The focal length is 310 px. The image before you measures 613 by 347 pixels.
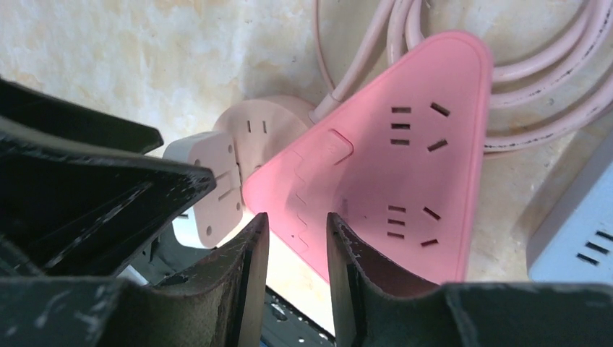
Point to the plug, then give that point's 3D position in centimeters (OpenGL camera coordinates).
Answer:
(220,205), at (-5.3, -1.8, -19.1)

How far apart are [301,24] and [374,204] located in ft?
0.407

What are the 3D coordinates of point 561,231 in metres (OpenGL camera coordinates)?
(0.111, -0.024, -0.134)

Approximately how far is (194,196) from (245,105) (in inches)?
2.74

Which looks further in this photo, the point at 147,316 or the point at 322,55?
the point at 322,55

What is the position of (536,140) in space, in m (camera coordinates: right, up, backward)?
(0.111, 0.017, -0.150)

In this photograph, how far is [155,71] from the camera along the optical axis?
271 mm

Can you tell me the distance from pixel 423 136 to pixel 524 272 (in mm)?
116

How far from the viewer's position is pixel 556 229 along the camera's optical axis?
13.7cm

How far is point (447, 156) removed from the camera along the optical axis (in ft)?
0.384

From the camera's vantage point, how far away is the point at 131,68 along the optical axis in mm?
286

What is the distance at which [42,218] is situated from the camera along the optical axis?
0.111m

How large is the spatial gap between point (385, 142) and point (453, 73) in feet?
0.114

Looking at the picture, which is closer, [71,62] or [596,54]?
[596,54]

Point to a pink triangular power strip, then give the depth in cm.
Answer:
(390,166), 12.9 cm

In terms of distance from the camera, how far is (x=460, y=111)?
110 millimetres

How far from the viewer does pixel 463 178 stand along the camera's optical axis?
117 millimetres

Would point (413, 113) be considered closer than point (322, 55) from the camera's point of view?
Yes

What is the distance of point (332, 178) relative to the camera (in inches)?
5.68
